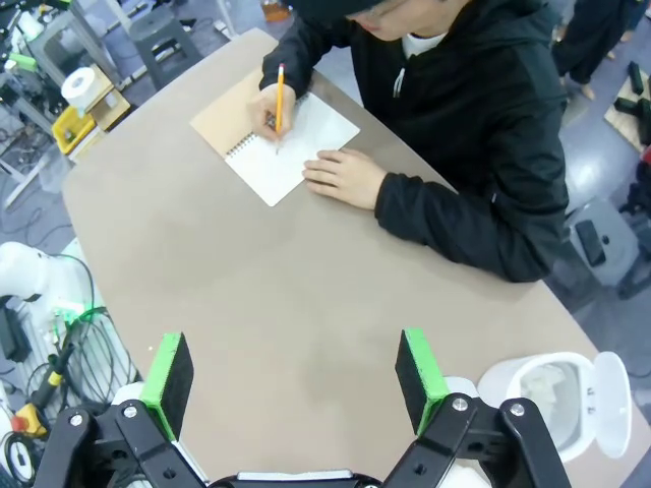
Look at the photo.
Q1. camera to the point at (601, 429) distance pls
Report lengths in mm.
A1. Maybe 294 millimeters.

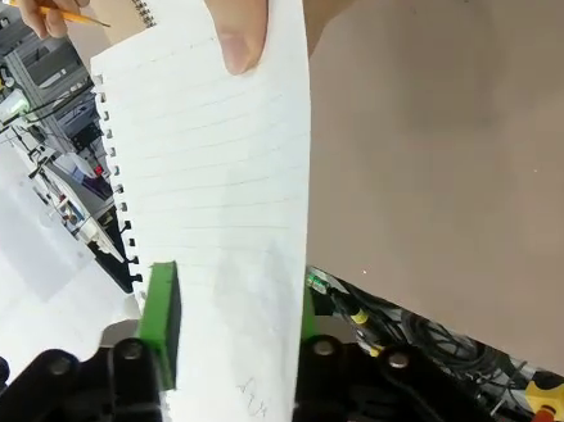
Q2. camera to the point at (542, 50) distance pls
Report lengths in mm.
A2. Maybe 217 millimeters.

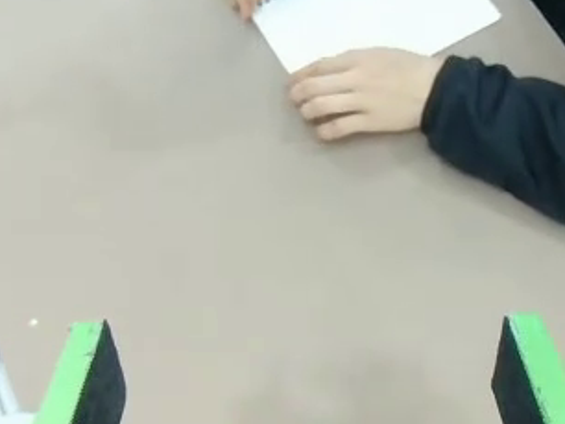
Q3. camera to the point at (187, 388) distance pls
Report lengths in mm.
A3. Maybe 528 millimeters.

